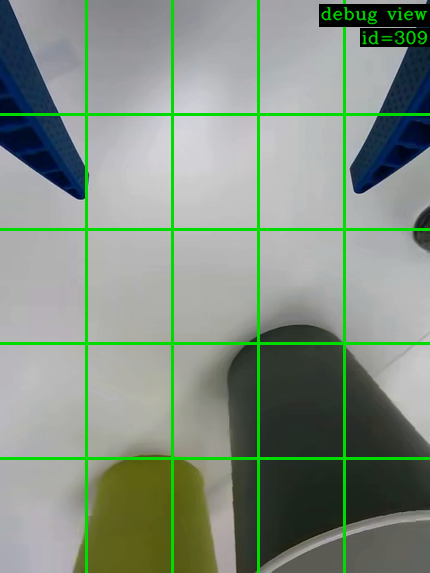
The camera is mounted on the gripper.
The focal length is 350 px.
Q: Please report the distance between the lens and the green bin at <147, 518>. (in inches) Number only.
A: 16.1
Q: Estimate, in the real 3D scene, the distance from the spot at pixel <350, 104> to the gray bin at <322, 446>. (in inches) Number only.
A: 10.9
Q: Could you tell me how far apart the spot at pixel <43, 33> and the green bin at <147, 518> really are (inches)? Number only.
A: 19.2
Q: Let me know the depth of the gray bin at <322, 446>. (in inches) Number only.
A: 10.0
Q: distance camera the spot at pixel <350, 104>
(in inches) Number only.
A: 11.8
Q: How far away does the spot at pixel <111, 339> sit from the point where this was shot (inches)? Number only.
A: 15.5
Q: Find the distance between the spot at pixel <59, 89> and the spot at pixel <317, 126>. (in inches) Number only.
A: 8.5
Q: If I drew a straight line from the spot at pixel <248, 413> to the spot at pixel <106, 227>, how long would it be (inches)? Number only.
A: 8.6
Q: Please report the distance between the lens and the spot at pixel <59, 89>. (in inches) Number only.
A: 10.9
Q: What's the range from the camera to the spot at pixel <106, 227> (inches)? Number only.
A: 13.0
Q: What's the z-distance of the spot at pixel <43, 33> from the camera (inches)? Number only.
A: 10.2
